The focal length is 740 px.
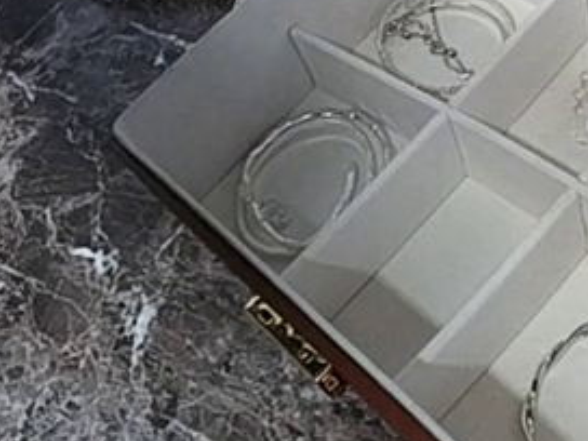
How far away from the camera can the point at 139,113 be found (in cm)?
26.2

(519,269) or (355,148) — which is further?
(355,148)

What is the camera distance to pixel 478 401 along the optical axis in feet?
0.716

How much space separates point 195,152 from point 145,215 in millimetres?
48

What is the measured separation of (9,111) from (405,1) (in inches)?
9.43

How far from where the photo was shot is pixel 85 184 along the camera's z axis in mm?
347

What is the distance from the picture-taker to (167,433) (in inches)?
10.18

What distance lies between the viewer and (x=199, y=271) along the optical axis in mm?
292

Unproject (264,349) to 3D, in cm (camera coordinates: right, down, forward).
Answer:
(-1.0, 4.6, 26.3)

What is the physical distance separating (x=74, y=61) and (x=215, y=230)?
23.5cm

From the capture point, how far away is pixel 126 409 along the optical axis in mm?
271

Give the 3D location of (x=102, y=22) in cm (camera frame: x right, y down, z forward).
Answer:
(-11.2, -11.8, 42.0)

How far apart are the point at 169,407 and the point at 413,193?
4.59 inches

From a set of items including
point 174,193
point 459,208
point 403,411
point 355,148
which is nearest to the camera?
point 403,411

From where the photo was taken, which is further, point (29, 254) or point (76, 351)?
point (29, 254)

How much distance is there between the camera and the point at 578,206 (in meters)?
0.209

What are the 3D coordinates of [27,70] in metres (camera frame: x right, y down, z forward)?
(-0.162, -0.093, 0.426)

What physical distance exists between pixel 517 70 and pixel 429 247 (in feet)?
0.230

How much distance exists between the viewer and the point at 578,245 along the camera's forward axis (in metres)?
0.220

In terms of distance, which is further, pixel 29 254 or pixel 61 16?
pixel 61 16

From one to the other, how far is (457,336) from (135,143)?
0.137 meters

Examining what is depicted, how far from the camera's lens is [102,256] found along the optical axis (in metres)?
0.317

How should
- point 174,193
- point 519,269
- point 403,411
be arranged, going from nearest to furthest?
point 403,411 → point 519,269 → point 174,193
